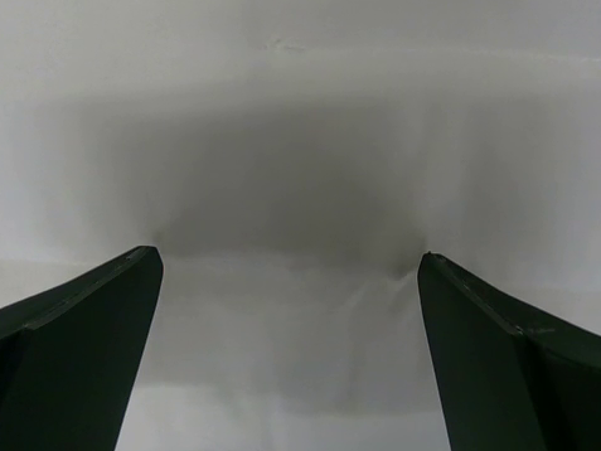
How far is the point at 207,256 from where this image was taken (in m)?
0.16

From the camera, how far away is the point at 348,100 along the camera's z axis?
136 mm

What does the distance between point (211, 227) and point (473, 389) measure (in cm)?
8.8

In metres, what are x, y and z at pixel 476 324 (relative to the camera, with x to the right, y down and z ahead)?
(0.036, 0.020, 0.100)

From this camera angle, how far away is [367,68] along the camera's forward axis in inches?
5.22

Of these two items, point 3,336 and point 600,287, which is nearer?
point 3,336

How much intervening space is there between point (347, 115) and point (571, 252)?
0.267 feet

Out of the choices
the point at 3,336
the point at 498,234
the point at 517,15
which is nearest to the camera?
the point at 3,336

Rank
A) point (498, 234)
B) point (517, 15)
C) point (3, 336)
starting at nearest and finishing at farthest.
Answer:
point (3, 336)
point (517, 15)
point (498, 234)

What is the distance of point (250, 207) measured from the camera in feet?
0.49

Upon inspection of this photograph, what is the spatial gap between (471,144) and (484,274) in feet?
0.14

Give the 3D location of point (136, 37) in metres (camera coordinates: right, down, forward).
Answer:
(-0.044, -0.050, 0.130)

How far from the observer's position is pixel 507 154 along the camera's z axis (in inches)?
5.51

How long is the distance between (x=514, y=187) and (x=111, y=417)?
124mm

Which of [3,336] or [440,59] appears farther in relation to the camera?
[440,59]

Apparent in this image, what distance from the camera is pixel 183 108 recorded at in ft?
0.45

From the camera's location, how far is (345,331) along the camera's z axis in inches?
6.55

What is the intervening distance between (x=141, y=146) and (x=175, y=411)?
9.9 centimetres

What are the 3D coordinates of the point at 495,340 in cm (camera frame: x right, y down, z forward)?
(3.6, 2.1, 9.0)

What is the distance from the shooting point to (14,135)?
0.468ft

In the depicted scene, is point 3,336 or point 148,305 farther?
point 148,305

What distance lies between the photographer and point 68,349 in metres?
0.10

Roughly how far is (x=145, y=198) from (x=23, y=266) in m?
0.05
